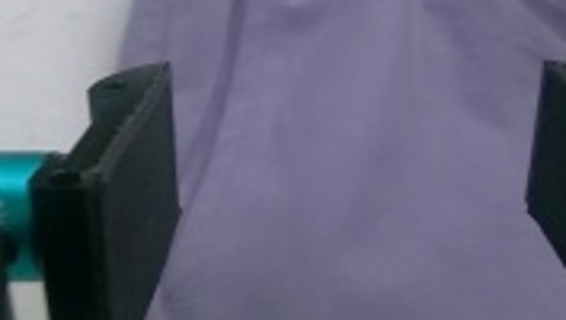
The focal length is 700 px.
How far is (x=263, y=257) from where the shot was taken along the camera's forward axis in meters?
0.171

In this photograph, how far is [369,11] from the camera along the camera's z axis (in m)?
0.218

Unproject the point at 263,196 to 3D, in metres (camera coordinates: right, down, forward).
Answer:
(-0.005, 0.009, 0.180)

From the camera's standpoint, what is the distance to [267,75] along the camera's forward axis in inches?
7.93

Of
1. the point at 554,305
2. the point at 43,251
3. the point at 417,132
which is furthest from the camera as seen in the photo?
the point at 417,132

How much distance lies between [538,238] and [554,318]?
0.86 inches

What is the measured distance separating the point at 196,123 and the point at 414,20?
8.1 centimetres

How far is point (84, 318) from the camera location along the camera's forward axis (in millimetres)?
77

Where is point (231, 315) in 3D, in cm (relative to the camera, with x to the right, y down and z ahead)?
(-1.2, 3.5, 16.2)

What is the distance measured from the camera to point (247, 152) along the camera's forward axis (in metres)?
0.187

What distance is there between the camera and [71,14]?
207 millimetres

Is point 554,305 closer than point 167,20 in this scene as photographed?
Yes

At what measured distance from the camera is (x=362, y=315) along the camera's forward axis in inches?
6.54

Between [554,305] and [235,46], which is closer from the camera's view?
[554,305]

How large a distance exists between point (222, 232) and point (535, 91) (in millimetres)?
109

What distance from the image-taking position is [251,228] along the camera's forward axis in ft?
0.573

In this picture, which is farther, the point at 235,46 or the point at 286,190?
the point at 235,46

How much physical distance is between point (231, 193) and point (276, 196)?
12 millimetres

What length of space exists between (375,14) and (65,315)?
16.3 cm

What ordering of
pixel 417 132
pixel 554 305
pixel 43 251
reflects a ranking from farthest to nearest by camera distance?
pixel 417 132 > pixel 554 305 > pixel 43 251

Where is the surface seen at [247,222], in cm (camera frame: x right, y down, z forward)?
(-0.9, 1.5, 17.6)

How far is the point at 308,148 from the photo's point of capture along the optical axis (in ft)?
0.624
